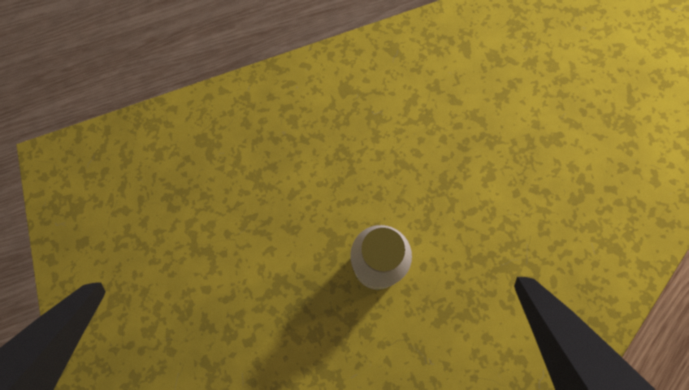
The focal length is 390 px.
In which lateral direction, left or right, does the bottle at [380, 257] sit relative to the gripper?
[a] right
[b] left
a

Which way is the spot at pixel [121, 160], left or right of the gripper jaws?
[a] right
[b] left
b

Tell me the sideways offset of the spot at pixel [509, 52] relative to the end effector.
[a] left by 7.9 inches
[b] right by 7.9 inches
b

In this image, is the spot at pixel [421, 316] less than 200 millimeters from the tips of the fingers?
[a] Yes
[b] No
b

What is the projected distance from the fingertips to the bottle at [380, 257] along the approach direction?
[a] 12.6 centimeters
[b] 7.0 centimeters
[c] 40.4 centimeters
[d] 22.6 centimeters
a

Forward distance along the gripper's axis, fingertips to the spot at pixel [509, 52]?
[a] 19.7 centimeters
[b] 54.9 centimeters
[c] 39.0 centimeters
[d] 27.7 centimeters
c

